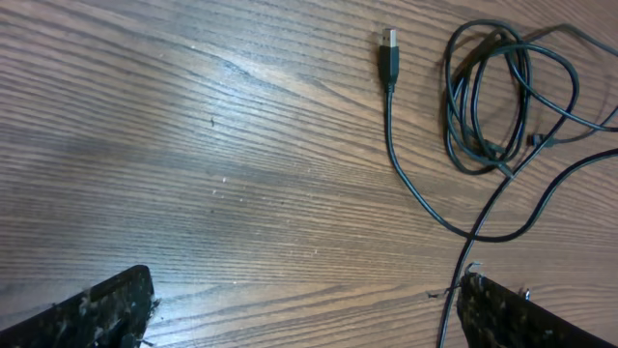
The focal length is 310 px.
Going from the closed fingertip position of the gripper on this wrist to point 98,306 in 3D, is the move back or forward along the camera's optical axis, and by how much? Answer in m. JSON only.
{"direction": "back", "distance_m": 0.024}

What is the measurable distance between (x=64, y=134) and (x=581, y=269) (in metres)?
0.622

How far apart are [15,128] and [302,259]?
20.2 cm

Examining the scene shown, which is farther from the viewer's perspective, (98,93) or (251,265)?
(251,265)

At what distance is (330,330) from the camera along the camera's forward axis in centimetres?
28.4

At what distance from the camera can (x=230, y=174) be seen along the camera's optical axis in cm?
22.1

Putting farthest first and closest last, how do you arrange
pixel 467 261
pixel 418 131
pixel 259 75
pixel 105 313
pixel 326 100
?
1. pixel 467 261
2. pixel 418 131
3. pixel 326 100
4. pixel 259 75
5. pixel 105 313

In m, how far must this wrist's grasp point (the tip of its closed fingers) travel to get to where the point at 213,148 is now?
0.144

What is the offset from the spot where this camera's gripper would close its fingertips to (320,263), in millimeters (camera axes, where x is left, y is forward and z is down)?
(-10, 171, 41)

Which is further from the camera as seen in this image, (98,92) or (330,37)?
(330,37)

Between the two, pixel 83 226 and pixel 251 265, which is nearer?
pixel 83 226

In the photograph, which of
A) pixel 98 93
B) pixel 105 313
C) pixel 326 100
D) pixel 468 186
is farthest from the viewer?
pixel 468 186

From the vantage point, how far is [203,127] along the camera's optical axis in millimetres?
208

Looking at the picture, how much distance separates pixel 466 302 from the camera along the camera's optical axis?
0.299ft

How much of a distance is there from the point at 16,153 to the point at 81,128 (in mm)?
34

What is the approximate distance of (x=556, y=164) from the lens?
37.7cm

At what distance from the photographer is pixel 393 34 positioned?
239mm

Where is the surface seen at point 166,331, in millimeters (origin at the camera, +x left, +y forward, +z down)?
(103, 224, 112)

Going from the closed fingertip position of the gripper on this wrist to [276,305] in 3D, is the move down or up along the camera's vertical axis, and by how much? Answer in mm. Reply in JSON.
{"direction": "down", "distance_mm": 74}

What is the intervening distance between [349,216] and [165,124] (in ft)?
0.518

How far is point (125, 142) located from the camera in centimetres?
19.1

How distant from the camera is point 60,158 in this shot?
18.0cm

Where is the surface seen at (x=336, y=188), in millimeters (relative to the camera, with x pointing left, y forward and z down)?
(-22, 258, 11)

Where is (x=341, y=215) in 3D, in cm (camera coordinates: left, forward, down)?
(-2.6, 26.5, 3.4)

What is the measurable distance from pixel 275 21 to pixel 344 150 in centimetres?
10.7

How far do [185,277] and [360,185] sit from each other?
0.502 feet

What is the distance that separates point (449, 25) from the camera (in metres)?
0.273
